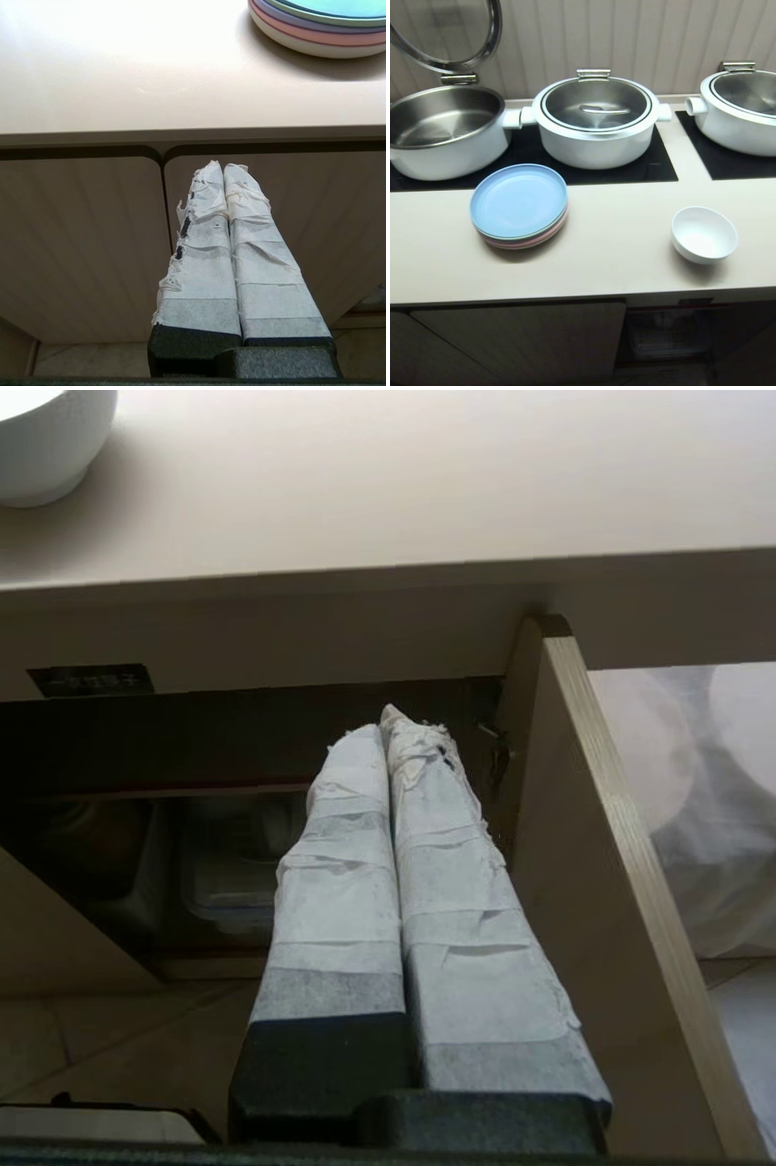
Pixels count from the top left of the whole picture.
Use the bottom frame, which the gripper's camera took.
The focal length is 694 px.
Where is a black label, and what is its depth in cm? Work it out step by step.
Position in the image: (89, 680)
Edge pixels: (34, 683), (150, 679)
Apparent size = √((150 - 34)² + (683 - 679)²) = 116 px
Real size ≈ 6.4 cm
Depth = focal length × real size / apparent size = 694 × 6.4 / 116 = 38.3 cm
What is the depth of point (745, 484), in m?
0.316
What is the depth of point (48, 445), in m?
0.289
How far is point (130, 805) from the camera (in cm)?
84.5
